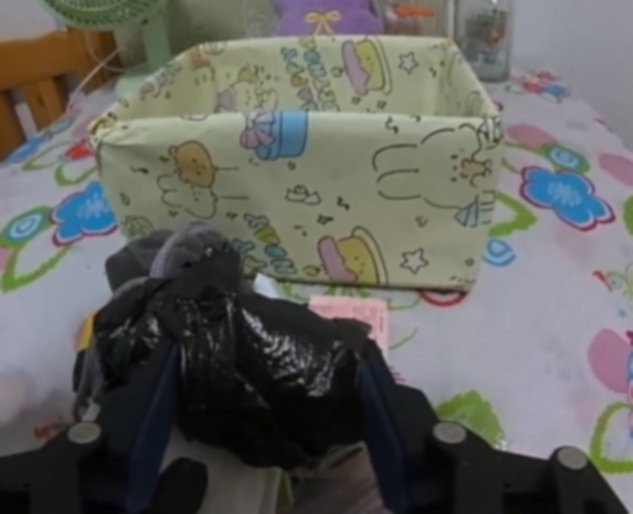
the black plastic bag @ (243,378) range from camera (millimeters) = 110
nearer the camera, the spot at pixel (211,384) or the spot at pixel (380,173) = spot at pixel (211,384)
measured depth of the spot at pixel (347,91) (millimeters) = 296
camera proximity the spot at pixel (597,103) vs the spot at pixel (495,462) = spot at pixel (495,462)
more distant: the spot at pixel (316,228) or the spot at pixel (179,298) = spot at pixel (316,228)
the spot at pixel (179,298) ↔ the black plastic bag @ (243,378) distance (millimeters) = 30
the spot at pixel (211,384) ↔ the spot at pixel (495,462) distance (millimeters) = 73
